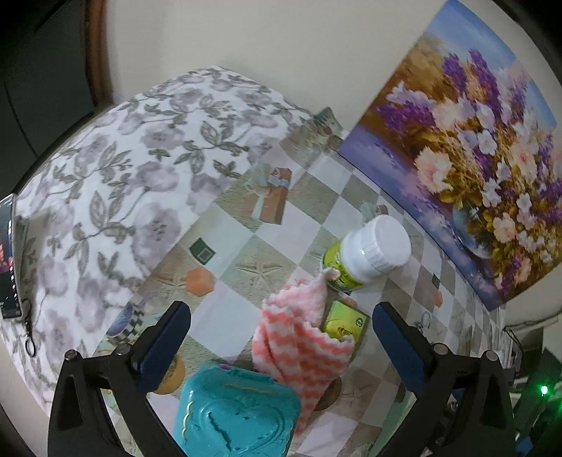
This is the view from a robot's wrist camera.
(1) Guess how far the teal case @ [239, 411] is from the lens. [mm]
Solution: 103
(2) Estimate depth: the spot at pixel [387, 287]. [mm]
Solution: 277
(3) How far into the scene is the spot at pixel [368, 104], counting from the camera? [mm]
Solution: 336
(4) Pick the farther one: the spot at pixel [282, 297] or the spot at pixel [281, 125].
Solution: spot at pixel [281, 125]
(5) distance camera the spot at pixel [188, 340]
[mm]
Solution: 185
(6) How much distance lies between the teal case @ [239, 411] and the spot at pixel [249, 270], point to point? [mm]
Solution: 150
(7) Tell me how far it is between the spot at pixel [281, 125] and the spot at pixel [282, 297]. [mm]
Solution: 292
